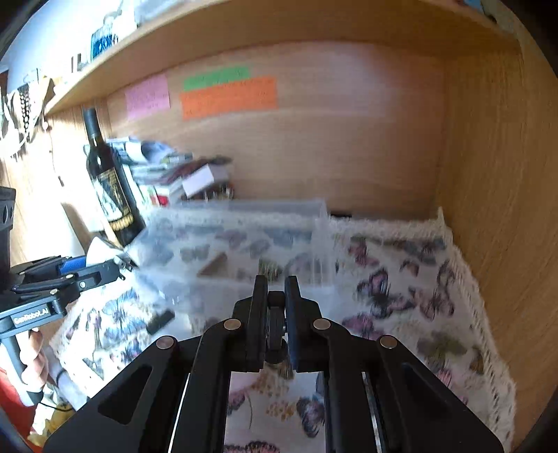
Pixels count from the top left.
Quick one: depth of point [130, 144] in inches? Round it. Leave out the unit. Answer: 12
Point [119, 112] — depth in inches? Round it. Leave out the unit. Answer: 15
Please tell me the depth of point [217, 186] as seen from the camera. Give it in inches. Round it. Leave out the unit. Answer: 16
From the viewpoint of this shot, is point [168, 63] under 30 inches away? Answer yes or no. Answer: Yes.
